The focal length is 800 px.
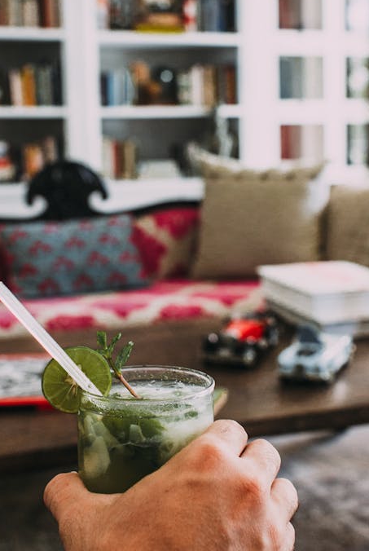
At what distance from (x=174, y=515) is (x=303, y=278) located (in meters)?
1.58

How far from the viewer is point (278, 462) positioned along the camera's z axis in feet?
1.40

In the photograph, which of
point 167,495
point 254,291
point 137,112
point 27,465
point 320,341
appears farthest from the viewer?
point 137,112

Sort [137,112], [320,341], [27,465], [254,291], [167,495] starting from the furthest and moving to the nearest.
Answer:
[137,112] → [254,291] → [320,341] → [27,465] → [167,495]

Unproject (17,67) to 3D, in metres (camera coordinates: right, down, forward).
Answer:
(-0.92, -1.15, 4.38)

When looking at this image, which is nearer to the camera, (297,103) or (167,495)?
(167,495)

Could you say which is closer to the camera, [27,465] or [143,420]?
[143,420]

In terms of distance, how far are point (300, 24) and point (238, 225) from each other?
6.74 feet

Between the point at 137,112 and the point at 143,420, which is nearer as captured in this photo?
the point at 143,420

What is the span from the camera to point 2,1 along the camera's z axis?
4.04 meters

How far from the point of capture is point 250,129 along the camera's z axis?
4538 millimetres

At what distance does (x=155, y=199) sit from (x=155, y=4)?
104 centimetres

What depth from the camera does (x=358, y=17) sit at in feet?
15.4

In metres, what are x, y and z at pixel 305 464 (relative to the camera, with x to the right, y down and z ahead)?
(0.34, 0.53, 2.28)

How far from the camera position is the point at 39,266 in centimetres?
281

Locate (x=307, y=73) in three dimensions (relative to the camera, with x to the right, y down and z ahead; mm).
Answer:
(707, -1160, 4645)

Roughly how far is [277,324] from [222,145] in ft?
8.56

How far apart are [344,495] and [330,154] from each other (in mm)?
2952

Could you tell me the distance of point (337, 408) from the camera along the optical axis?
1.31 metres

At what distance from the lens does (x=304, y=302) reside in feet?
5.99

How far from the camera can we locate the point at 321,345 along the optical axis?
1.48 metres

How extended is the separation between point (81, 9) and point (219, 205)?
5.29ft

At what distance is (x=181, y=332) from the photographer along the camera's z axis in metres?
1.88
